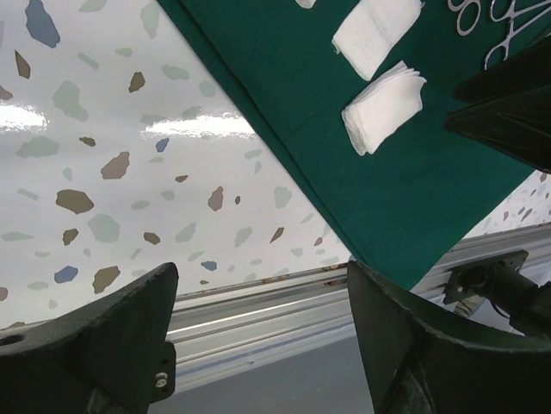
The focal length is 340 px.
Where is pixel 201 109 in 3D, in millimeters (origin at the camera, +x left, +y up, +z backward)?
(52, 66, -220)

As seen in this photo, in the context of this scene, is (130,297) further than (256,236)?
No

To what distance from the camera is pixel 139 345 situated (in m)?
0.10

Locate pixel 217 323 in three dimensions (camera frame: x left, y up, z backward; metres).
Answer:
(0.061, -0.110, -0.323)

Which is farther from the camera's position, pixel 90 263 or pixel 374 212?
pixel 374 212

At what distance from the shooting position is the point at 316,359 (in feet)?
1.43

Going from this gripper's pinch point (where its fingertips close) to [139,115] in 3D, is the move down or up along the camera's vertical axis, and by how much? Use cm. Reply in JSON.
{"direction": "up", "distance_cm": 8.3}

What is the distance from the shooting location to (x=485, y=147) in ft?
1.26

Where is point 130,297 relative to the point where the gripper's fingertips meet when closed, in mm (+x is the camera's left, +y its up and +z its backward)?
(37, -2, 47)

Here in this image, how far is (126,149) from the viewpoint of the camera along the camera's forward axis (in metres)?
0.21

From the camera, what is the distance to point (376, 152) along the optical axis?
309 mm

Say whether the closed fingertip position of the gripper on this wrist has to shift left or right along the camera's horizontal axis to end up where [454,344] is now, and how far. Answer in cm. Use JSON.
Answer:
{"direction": "right", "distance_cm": 4.0}

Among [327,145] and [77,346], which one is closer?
[77,346]

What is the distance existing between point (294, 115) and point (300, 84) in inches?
0.86

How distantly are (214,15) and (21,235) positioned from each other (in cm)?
17.9

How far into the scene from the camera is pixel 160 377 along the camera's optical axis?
0.32 meters

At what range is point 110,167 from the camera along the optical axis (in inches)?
8.35

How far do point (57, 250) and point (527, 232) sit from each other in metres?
0.66

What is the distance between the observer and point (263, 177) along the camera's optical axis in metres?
0.27

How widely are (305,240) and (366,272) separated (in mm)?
202

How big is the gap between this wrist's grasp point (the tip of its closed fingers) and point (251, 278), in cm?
17.5

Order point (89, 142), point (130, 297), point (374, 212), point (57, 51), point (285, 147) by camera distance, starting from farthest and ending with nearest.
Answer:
1. point (374, 212)
2. point (285, 147)
3. point (89, 142)
4. point (57, 51)
5. point (130, 297)

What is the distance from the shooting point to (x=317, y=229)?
32.6cm

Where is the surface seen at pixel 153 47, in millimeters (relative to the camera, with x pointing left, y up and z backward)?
(73, 93, -191)

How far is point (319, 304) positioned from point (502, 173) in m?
0.29

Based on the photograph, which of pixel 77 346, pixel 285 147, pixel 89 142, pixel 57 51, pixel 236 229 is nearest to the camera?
pixel 77 346

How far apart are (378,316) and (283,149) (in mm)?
178
